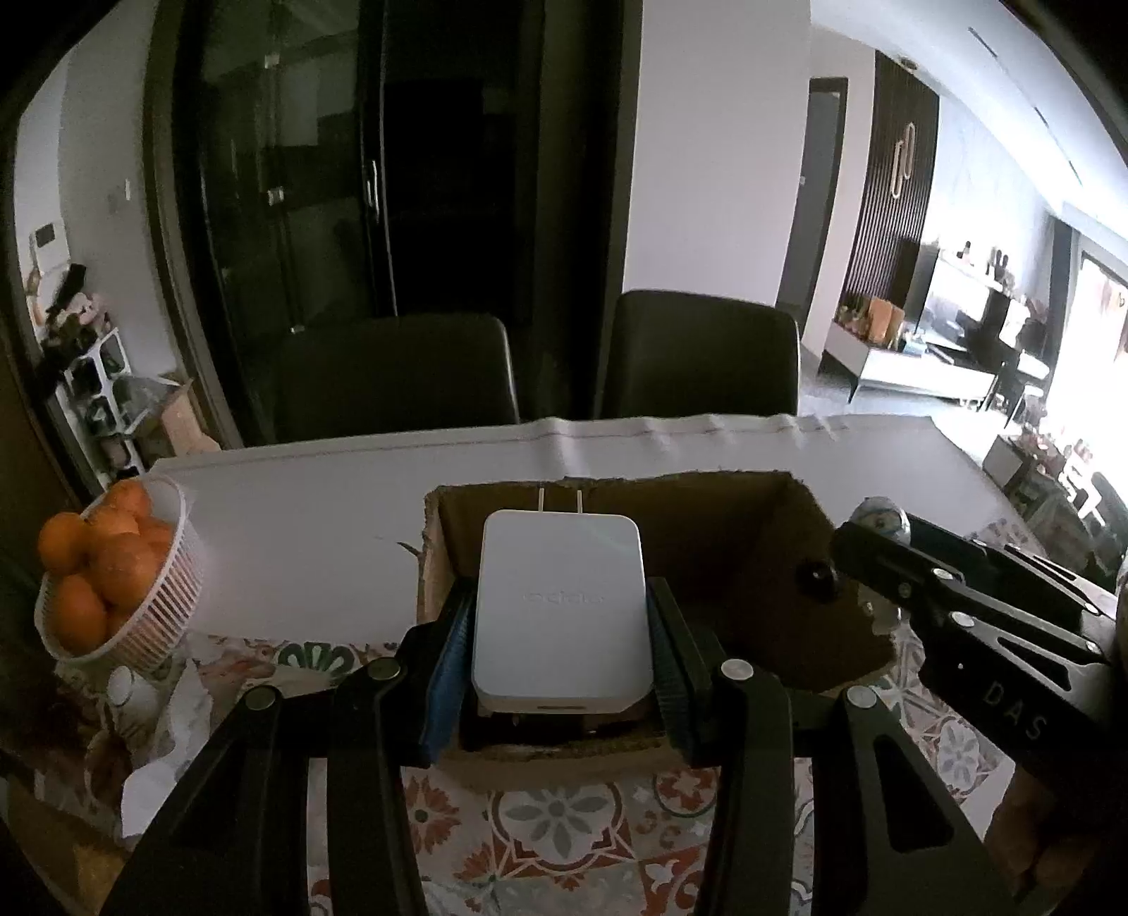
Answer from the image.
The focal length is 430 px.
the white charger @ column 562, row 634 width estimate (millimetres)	42
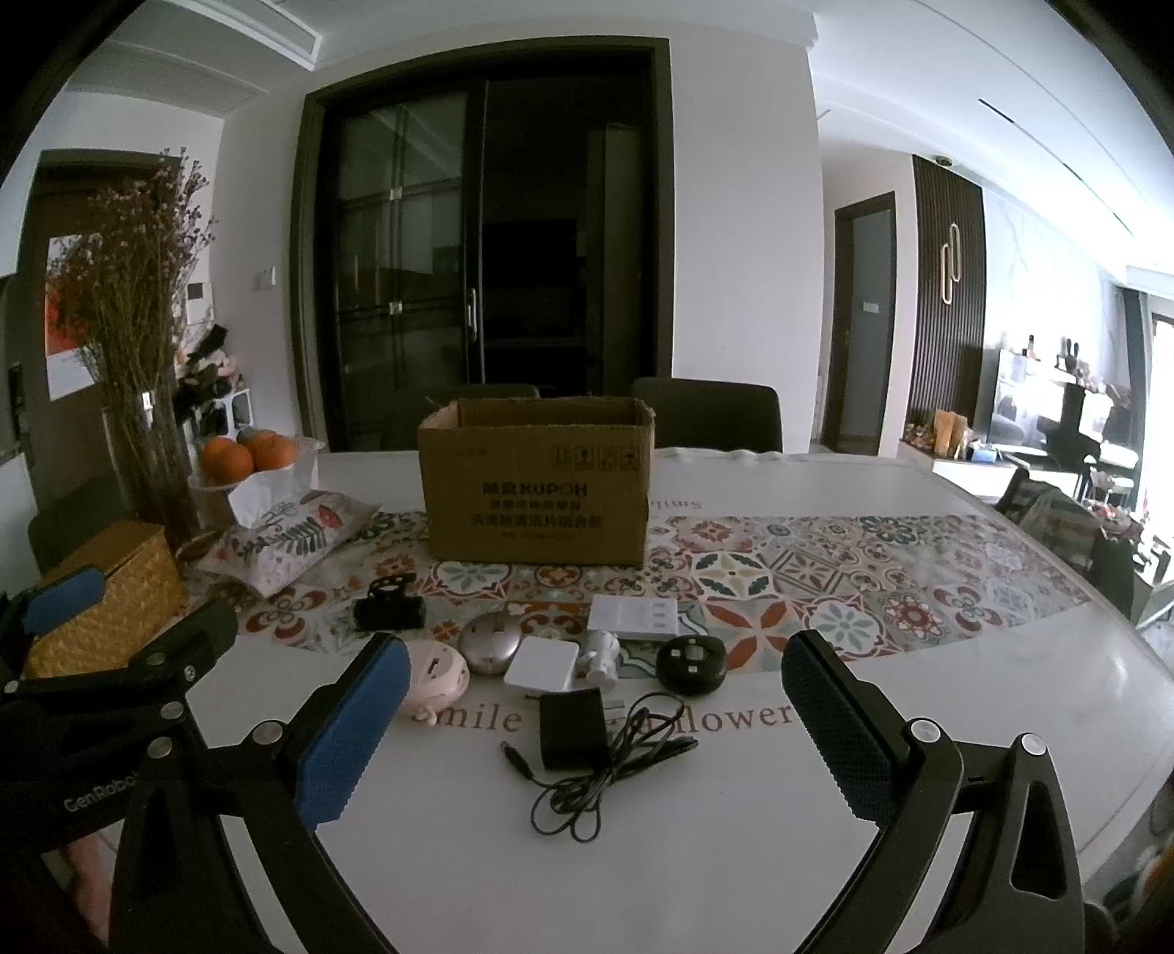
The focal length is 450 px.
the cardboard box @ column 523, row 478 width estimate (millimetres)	226
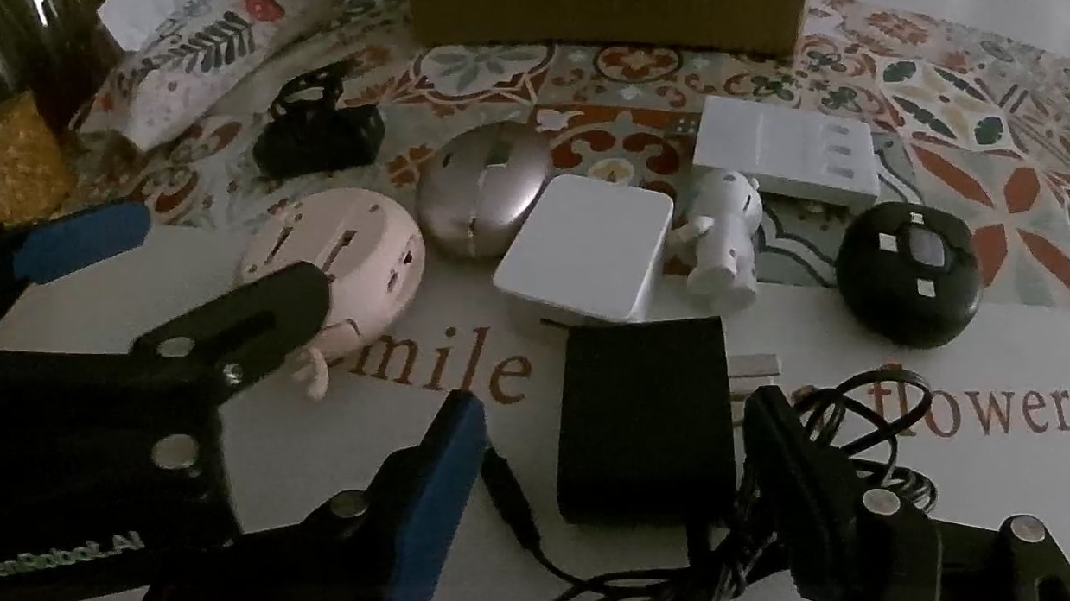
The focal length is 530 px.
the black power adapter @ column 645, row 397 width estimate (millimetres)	40
